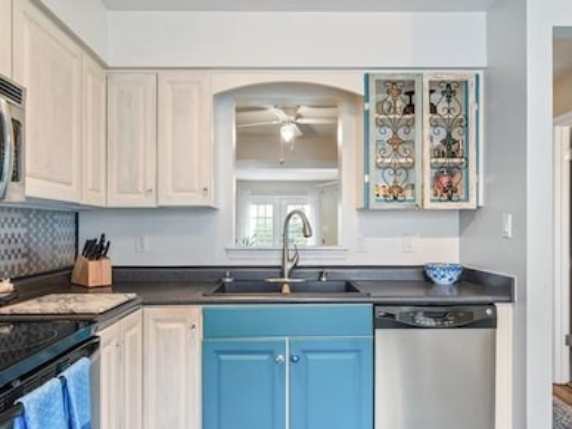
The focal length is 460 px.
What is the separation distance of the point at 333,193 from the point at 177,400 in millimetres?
1565

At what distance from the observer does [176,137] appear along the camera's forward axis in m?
2.69

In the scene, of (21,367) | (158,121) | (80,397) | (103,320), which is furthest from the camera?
(158,121)

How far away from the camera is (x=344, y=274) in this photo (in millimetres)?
2937

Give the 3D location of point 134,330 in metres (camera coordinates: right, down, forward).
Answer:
(-0.72, 0.56, 2.14)

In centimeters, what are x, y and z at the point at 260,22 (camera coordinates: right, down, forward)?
(-15, -111, 273)

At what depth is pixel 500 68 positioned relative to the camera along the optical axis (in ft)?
8.35

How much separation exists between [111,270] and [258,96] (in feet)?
4.71

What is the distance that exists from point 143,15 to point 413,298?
219 centimetres

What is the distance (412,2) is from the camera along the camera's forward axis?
2.62 m

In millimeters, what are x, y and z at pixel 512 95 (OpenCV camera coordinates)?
(1162, -607, 2393)

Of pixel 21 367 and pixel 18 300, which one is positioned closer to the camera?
pixel 21 367

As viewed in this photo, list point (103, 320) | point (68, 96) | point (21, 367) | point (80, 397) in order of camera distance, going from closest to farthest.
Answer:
point (21, 367), point (80, 397), point (103, 320), point (68, 96)

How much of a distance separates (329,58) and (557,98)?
227 cm

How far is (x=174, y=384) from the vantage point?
226 cm

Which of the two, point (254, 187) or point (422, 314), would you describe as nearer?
point (422, 314)

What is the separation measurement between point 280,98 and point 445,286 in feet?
5.14

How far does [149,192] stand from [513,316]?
208 centimetres

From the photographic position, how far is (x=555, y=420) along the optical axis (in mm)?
2961

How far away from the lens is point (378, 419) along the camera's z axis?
227 cm

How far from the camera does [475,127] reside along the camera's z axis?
270cm

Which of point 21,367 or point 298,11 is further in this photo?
point 298,11

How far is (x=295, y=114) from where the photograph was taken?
3.04 metres
